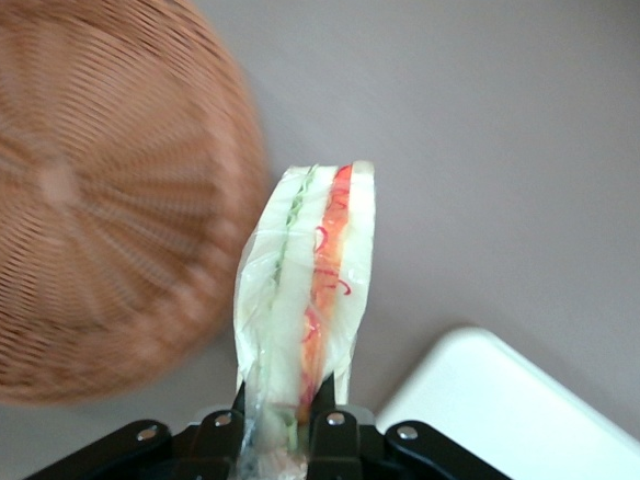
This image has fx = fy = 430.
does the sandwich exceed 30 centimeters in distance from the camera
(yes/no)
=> No.
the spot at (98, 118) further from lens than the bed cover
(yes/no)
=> Not visible.
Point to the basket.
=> (73, 190)
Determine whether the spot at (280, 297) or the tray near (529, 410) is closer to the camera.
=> The spot at (280, 297).
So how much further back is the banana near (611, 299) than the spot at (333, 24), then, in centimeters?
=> No banana in view.
